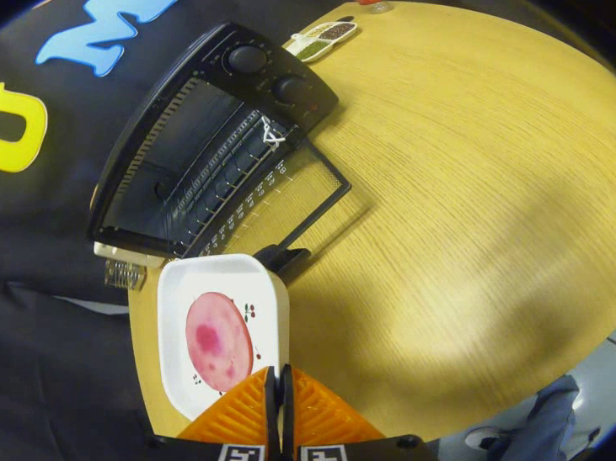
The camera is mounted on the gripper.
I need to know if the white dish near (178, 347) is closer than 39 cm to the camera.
yes
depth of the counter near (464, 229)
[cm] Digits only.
19.5
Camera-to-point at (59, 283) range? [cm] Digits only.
72.5
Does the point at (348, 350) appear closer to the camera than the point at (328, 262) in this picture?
yes
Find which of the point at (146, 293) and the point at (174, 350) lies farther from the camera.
point at (146, 293)
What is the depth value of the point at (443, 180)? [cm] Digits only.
21.6
